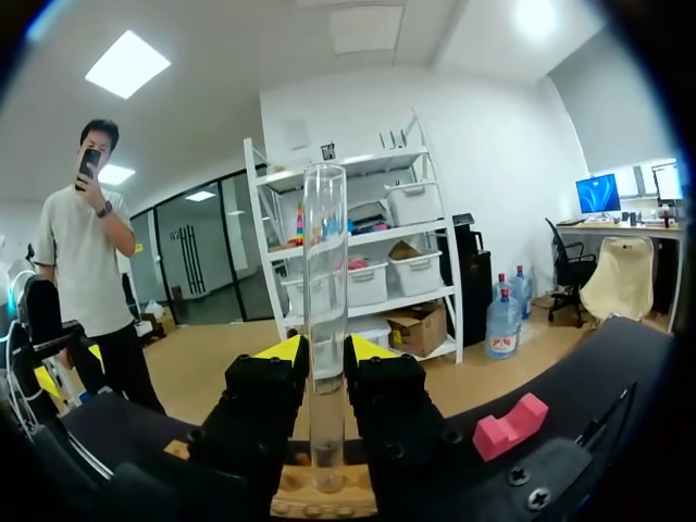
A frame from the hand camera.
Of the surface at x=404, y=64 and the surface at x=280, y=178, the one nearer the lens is the surface at x=280, y=178.
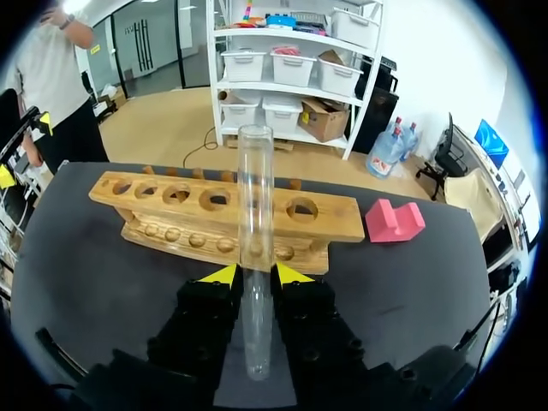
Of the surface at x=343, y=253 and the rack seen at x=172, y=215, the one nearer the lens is the rack seen at x=172, y=215.
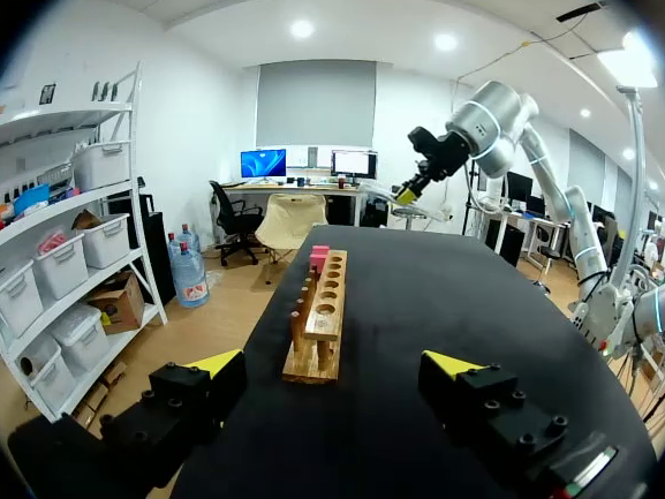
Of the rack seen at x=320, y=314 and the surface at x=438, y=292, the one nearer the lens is the rack seen at x=320, y=314.
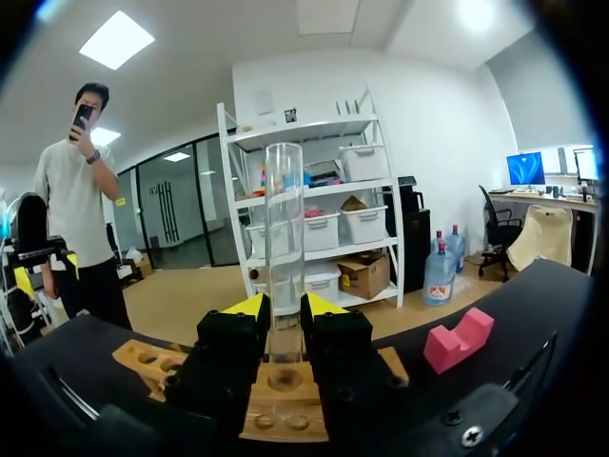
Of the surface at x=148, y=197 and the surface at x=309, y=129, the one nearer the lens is the surface at x=309, y=129.
